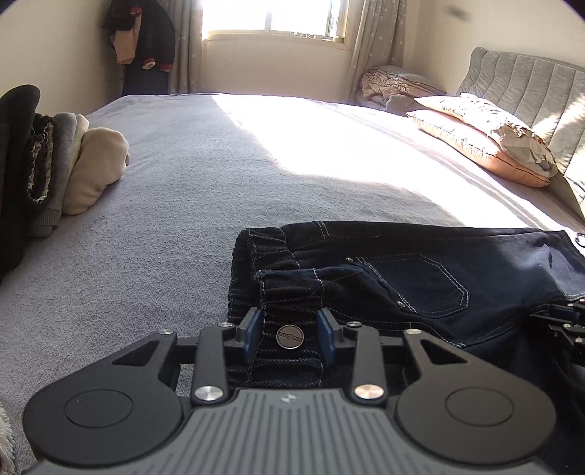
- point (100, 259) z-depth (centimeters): 24.2
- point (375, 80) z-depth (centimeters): 182.5
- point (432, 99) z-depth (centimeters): 101.3
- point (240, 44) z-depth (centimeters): 184.1
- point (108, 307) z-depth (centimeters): 19.6
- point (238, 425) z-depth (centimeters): 4.9
